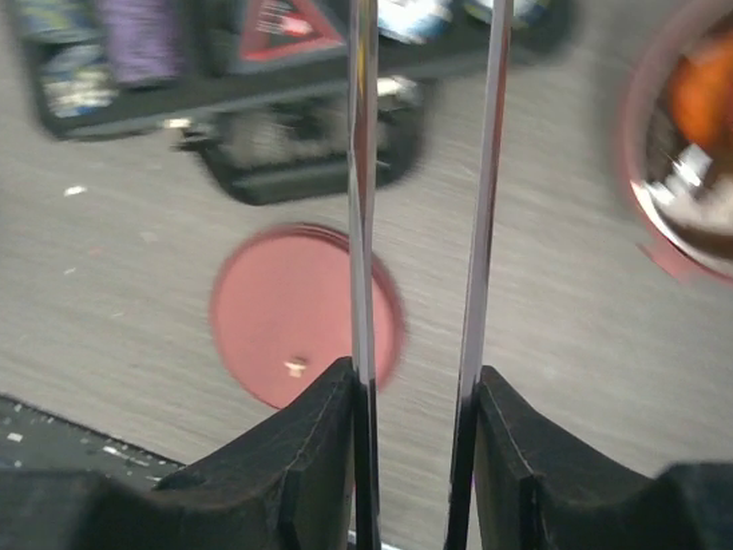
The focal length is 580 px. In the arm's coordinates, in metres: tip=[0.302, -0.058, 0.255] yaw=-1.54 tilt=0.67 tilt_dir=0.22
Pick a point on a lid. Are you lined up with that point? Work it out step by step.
Lid: pixel (280, 296)
Spot straight below the gripper: (473, 253)
Error right in the picture ≈ -0.135 m
Error up in the picture ≈ -0.031 m
Picture right, in the arm's axes = (cos(yaw), sin(yaw)) = (cos(-1.54), sin(-1.54)) = (0.031, -1.000)
Picture up, in the arm's axes = (-sin(yaw), cos(yaw)) = (1.000, 0.031)
Move = error right × picture right + error up × picture up = -0.135 × (0.031, -1.000) + (-0.031) × (1.000, 0.031) = (-0.035, 0.134) m
Goal = tip + move = (0.302, -0.058) + (-0.035, 0.134) = (0.267, 0.076) m
Distance to move = √((-0.035)² + 0.134²) = 0.138 m
Lined up (within 0.02 m)? 0.138 ≥ 0.02, so no
